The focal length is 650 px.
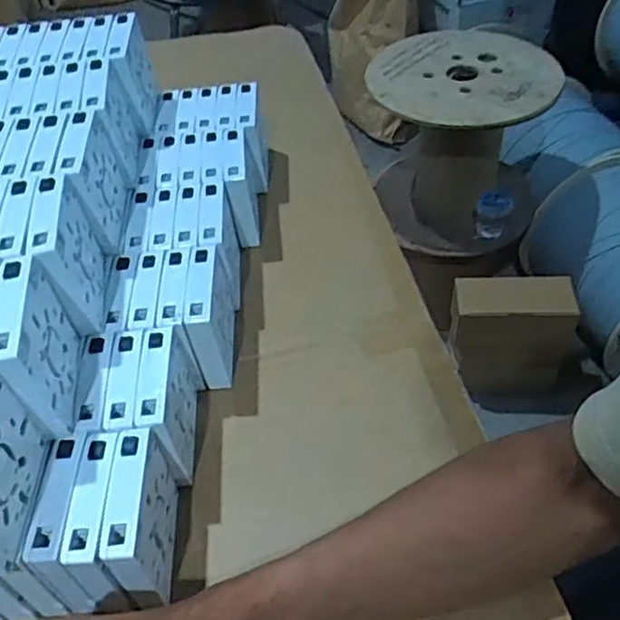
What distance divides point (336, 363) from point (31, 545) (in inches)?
10.84

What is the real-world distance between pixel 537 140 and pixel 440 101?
436mm

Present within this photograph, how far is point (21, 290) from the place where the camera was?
0.398 m

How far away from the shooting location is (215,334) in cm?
51.0

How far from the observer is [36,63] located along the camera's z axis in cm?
58.7

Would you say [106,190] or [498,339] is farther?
[498,339]

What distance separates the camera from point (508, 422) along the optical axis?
1.307 meters

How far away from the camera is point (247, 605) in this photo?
34.8cm

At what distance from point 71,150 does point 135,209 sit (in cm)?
9.2

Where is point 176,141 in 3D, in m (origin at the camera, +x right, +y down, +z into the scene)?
(-0.132, -0.166, 0.639)

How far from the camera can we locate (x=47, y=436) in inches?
16.40

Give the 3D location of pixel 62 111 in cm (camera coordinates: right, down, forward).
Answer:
(-20.3, -16.3, 53.2)

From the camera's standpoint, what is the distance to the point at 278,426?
1.713 feet

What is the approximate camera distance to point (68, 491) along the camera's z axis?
39.7 cm

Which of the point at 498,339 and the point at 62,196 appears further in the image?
the point at 498,339

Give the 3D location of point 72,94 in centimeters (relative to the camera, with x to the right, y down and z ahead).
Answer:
(-20.0, -18.2, 54.8)

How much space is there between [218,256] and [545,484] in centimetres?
30.9

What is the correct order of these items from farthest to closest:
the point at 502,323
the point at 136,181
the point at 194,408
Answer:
the point at 502,323 → the point at 136,181 → the point at 194,408

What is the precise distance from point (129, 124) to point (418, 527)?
44.7 centimetres

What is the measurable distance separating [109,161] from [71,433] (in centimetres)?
24.2

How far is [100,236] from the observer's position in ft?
1.711

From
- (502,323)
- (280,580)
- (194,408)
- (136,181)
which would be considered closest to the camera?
(280,580)

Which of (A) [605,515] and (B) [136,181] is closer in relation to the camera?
(A) [605,515]
